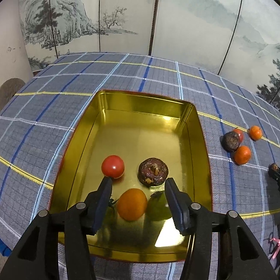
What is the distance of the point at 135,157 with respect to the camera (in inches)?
7.89

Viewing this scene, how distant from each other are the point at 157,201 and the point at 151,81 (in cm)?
30.8

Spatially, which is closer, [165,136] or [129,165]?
[129,165]

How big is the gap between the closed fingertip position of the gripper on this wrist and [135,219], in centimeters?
5.0

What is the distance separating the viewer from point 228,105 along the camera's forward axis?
328 millimetres

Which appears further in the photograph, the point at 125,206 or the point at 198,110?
the point at 198,110

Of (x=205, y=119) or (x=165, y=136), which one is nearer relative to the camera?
(x=165, y=136)

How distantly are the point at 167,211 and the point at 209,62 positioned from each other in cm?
93.0

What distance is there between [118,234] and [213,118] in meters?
0.301

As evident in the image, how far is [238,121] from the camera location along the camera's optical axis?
0.957 ft

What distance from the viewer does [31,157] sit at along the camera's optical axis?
0.179 m

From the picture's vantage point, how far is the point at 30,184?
0.151 meters

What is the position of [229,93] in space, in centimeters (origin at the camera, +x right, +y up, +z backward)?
(32.6, 17.4, -38.3)

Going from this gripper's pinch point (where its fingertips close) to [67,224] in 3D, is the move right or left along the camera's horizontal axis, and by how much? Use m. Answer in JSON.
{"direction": "left", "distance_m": 0.038}

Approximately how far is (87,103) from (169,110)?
17.4 centimetres

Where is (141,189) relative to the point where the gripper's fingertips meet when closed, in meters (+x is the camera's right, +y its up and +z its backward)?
(0.004, -0.027, -0.043)

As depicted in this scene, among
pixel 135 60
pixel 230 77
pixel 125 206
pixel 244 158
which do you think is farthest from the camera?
pixel 230 77

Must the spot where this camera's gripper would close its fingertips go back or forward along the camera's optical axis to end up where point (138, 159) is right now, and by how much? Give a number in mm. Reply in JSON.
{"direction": "forward", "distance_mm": 69}

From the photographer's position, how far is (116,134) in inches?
8.72

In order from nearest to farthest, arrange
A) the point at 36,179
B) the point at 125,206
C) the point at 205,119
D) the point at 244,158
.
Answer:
1. the point at 125,206
2. the point at 36,179
3. the point at 244,158
4. the point at 205,119

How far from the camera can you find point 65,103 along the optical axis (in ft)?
0.873

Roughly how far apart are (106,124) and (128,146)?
0.202 feet

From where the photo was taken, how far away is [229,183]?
0.604 feet

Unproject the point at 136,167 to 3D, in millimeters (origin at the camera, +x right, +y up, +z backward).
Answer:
(-5, -40, -191)

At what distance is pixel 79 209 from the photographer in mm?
69

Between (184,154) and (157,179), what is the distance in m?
0.077

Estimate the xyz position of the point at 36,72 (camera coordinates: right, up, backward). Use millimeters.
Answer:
(-1251, 852, -1090)
